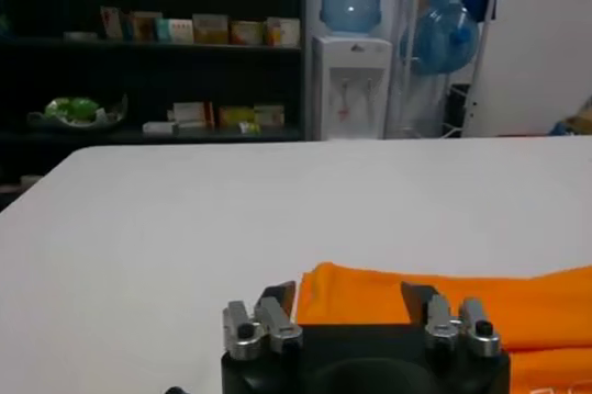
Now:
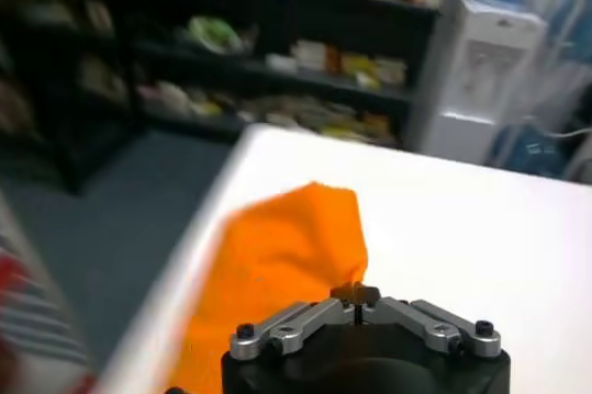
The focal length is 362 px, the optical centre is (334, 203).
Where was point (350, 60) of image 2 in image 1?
[230, 113]
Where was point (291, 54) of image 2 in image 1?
[169, 119]
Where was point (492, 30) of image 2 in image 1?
[347, 55]
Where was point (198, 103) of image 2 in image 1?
hidden
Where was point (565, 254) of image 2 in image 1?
[425, 189]
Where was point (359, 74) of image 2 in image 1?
[240, 122]
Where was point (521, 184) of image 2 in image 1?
[378, 148]
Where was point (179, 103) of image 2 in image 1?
hidden
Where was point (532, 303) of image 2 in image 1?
[393, 234]
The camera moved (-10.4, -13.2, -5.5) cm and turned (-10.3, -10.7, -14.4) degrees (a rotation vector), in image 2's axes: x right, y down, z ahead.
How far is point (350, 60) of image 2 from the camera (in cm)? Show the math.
Same point in image 1: (230, 113)
Lens distortion: small
With the camera's turn undone = (230, 113) rotated by (10.3, 10.7, 14.4) degrees = (330, 28)
Shift in y = 28 − 60 = -32 px
Pixels from centre = 28 − 203 = -175 px
Depth = (focal length × move down − pixels from centre × move ahead) ÷ shift = (362 × (-13.2) − (-175) × (-5.5)) ÷ (-32) = (-4778.4 − 962.5) ÷ (-32) = -5740.9 ÷ (-32) = 179.4 cm
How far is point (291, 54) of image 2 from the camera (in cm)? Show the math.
Same point in image 1: (169, 119)
Lens distortion: small
With the camera's turn undone = (169, 119) rotated by (10.3, 10.7, 14.4) degrees = (270, 23)
Shift in y = 23 − 54 = -31 px
Pixels from centre = 23 − 203 = -180 px
Depth = (focal length × move down − pixels from centre × move ahead) ÷ shift = (362 × (-13.2) − (-180) × (-5.5)) ÷ (-31) = (-4778.4 − 990) ÷ (-31) = -5768.4 ÷ (-31) = 186.1 cm
